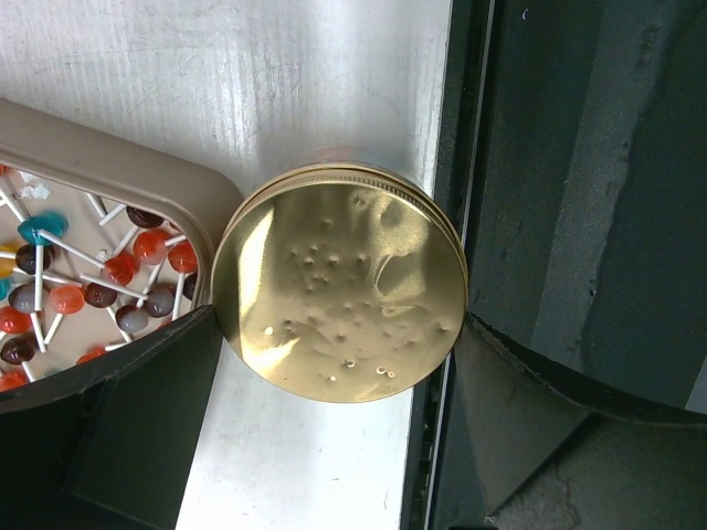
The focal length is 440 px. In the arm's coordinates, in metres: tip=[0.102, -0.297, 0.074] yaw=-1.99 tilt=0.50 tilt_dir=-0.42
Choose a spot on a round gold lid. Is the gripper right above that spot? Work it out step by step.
Round gold lid: pixel (339, 275)
Where the gripper would land: (336, 319)
Offset right in the image ≈ 0.001 m
Offset up in the image ≈ 0.021 m
Image right, in the arm's axes = (cos(yaw), sin(yaw)) = (cos(-1.99), sin(-1.99)) = (-0.407, -0.913)
Image up, in the arm's axes = (-sin(yaw), cos(yaw)) = (0.913, -0.407)
Move = offset right · image right + offset up · image up = 0.001 · (-0.407, -0.913) + 0.021 · (0.913, -0.407) = (0.019, -0.009) m
New position = tip + move = (0.102, -0.297) + (0.019, -0.009) = (0.121, -0.306) m
Distance to move = √(0.019² + (-0.009)²) = 0.021 m
Lined up (within 0.02 m)? 0.021 ≥ 0.02, so no
